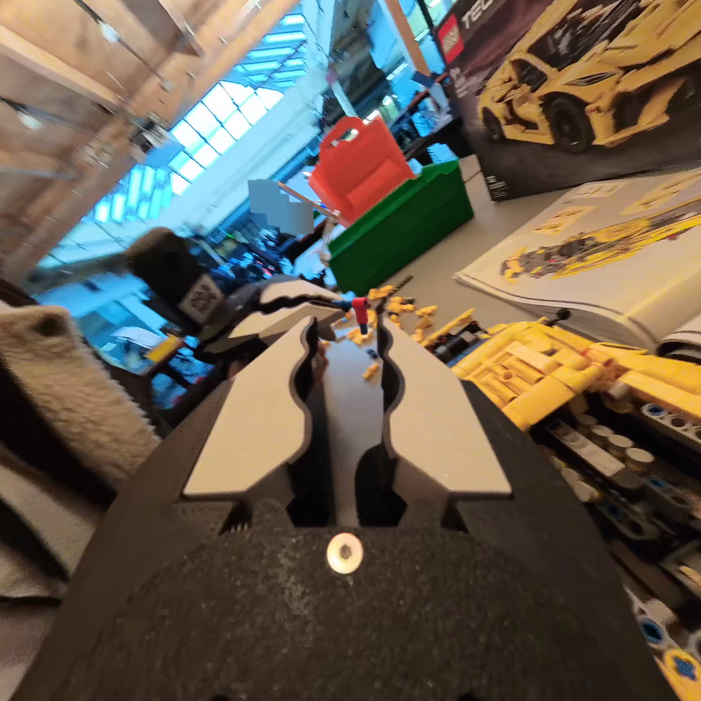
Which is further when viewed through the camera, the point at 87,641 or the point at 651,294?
the point at 651,294

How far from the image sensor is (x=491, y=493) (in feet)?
0.21

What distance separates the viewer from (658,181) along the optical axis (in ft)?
0.95

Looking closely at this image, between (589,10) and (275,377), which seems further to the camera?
(589,10)

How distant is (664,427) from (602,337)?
11.2 centimetres

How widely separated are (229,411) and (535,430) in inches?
6.02

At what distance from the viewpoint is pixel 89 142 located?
392.4 centimetres

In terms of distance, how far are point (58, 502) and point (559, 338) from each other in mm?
377

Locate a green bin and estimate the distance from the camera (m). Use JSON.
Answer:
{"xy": [402, 223], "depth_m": 0.529}

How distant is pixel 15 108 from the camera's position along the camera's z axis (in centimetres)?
293.1

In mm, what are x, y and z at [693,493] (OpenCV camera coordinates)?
(142, 59, 122)

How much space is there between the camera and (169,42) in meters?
3.72

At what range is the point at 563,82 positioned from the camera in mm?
327

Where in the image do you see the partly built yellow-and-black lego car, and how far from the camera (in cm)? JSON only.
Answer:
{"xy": [538, 375], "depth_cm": 14.4}

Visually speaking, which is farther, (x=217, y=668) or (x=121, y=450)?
(x=121, y=450)

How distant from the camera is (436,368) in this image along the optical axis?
0.10m

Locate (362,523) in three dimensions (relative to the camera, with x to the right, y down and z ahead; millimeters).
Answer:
(9, 130, 221)

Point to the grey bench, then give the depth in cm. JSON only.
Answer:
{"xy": [432, 273], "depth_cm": 47.5}

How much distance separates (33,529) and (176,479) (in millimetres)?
278

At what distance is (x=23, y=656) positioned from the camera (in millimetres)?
176
